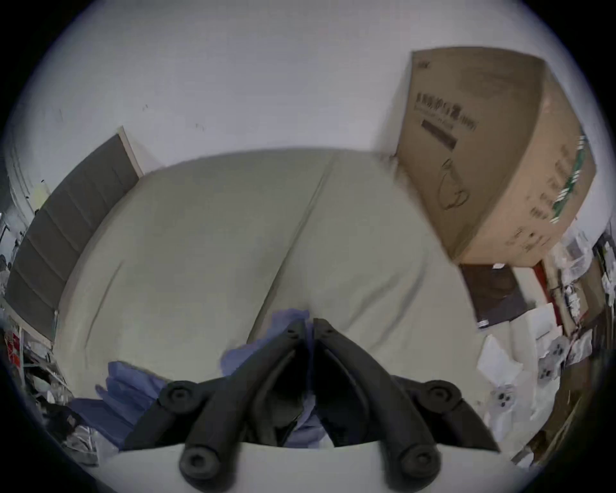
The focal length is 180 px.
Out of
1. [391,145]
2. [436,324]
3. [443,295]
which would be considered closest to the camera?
[436,324]

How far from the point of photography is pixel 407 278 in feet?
1.100

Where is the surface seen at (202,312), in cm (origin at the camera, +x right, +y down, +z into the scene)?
(-20.2, 12.5, 29.8)

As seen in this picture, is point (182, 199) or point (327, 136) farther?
point (327, 136)

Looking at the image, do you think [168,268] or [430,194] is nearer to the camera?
[168,268]

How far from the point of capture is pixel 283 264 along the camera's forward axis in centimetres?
36.3

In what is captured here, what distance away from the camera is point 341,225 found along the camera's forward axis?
0.426m

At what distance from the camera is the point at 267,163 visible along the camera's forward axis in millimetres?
649

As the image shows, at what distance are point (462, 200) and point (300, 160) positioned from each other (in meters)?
0.559

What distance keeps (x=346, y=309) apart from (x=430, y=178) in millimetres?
464

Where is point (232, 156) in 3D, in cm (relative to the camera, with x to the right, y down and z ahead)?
(-34.8, -41.7, 73.0)

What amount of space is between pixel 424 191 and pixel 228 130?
845 mm

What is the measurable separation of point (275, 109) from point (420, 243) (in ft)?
2.402

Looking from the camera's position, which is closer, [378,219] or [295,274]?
[295,274]

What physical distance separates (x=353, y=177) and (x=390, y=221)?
218 millimetres

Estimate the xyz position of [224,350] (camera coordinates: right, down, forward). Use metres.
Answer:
(-0.143, 0.175, 0.257)

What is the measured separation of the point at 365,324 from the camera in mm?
284

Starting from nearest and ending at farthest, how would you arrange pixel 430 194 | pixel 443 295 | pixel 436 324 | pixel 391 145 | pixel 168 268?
pixel 436 324 < pixel 443 295 < pixel 168 268 < pixel 430 194 < pixel 391 145

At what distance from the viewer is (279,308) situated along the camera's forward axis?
1.006 ft

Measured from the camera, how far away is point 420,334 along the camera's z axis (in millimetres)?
262

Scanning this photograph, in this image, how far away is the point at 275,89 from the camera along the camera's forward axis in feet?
1.787

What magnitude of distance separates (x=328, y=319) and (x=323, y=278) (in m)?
0.080

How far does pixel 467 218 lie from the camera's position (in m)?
0.301
